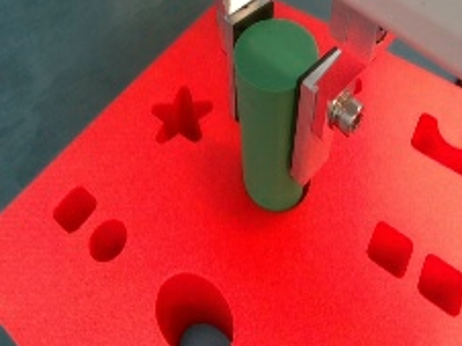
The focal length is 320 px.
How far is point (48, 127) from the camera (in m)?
0.226
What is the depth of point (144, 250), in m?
0.149
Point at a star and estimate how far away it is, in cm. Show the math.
Position in the image: (182, 117)
Opposite edges: (154, 115), (209, 112)
Apparent span = sqrt((209 - 154)**2 + (115 - 112)**2) = 55 px
Real span ~ 3.3 cm
Distance from the camera = focal length * real span / apparent span = 320 * 3.3 / 55 = 19.2 cm
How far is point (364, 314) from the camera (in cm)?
13.4
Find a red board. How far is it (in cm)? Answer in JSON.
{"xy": [385, 308], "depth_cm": 13.5}
